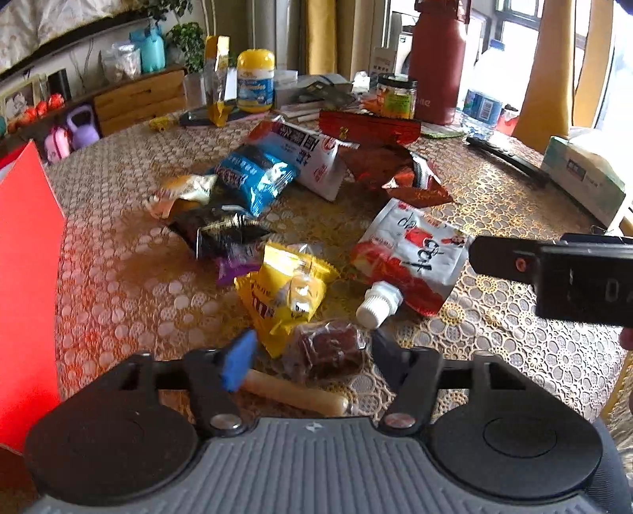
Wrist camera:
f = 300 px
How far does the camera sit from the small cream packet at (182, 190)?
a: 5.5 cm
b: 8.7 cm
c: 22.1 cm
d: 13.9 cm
c

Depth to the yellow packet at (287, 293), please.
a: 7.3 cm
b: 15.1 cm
b

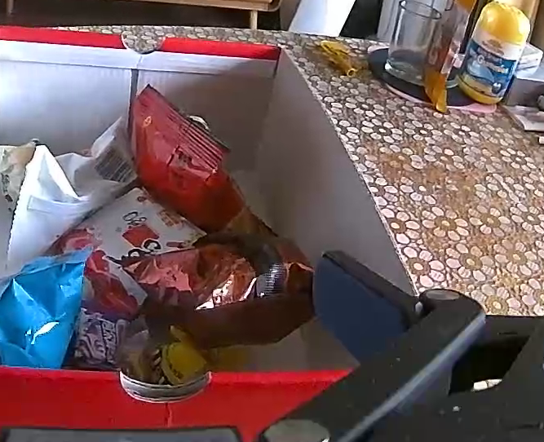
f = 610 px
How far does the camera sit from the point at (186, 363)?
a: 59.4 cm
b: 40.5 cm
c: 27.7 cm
c

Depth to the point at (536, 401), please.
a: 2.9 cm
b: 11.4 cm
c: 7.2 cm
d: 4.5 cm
c

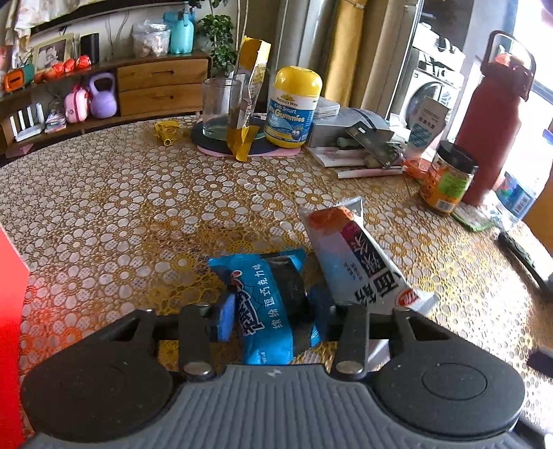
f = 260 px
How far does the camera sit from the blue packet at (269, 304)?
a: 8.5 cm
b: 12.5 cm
b

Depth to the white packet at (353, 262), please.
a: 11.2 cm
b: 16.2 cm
b

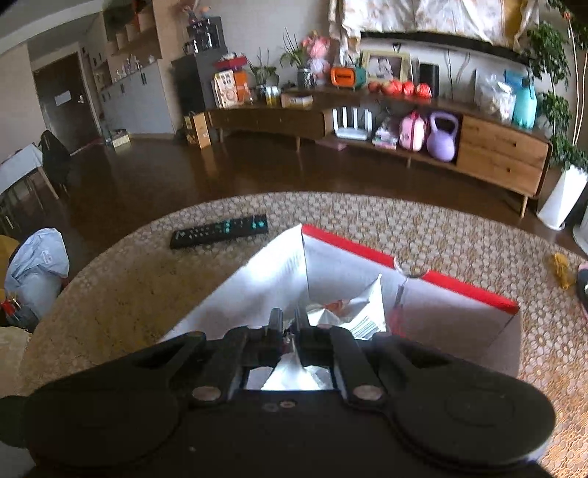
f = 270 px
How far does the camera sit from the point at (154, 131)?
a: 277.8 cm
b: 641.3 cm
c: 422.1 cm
a

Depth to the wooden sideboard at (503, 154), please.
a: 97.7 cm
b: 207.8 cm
a

